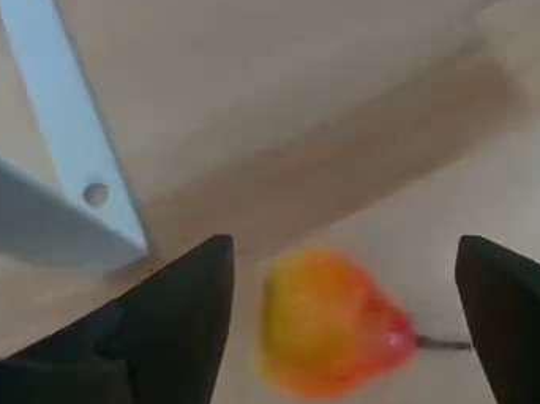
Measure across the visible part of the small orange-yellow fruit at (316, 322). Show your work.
Actual size ~ 3.0 cm
Opposite edges: (260, 350), (382, 291)
Size in the image = sqrt((382 - 260)**2 + (350 - 291)**2) = 136 px
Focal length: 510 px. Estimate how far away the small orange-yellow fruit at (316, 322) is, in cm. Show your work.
Depth = focal length * actual size / size in the image = 510 * 3.0 / 136 = 11.2 cm
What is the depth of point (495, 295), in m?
0.089
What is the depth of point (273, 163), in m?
0.136
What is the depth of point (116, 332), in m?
0.063
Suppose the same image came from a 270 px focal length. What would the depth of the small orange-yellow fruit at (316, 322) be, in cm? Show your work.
Depth = focal length * actual size / size in the image = 270 * 3.0 / 136 = 6.0 cm
